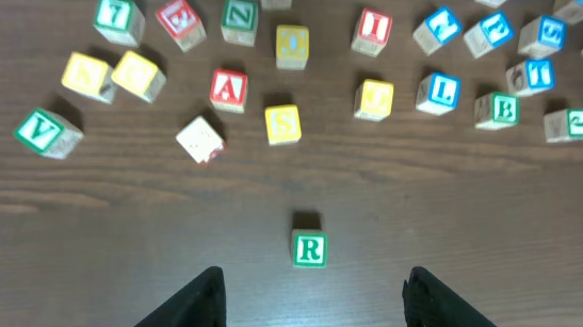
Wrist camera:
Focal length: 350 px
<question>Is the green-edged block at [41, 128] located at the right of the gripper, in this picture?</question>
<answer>no</answer>
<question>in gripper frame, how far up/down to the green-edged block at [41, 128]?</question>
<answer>Move 1 inch down.</answer>
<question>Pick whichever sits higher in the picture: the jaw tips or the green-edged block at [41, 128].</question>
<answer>In the picture, the green-edged block at [41, 128] appears higher than the jaw tips.</answer>
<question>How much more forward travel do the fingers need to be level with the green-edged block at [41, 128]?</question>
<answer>8 inches along the approach axis.</answer>
